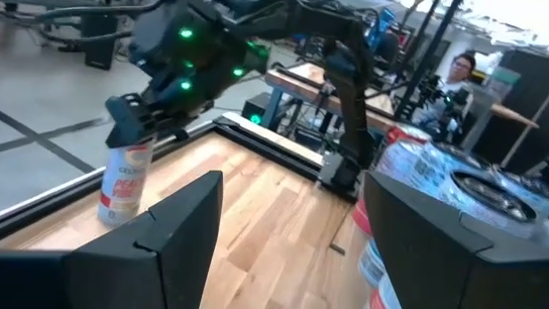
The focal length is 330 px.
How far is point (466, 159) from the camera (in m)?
0.282
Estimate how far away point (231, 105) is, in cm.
361.4
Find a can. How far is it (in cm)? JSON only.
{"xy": [129, 159], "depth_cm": 43.7}
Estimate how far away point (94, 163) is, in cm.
205.5
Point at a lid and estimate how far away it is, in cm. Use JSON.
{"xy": [488, 193], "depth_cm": 21.5}
